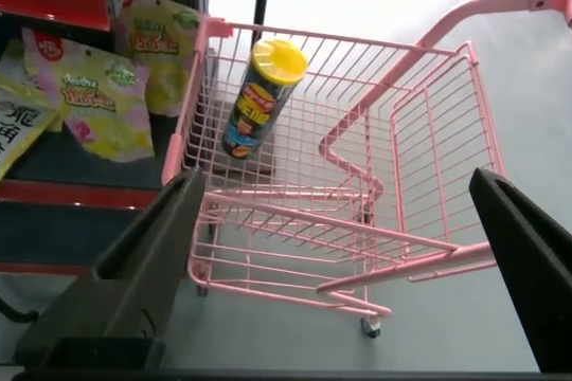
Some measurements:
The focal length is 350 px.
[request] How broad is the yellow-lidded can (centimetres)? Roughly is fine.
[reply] I'd say 6 cm.
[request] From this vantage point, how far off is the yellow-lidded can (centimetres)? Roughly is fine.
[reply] 42 cm.
